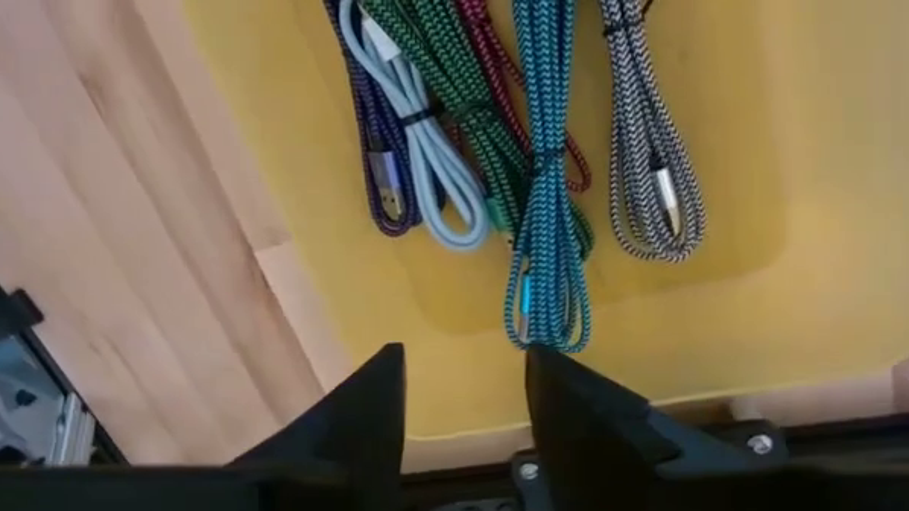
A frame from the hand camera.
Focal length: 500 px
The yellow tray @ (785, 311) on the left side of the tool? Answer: No.
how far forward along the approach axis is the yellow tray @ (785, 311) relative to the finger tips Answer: 10.0 centimetres along the approach axis.
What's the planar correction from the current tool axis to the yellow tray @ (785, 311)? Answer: It's 14.7 centimetres right and 3.3 centimetres down in the gripper's frame.
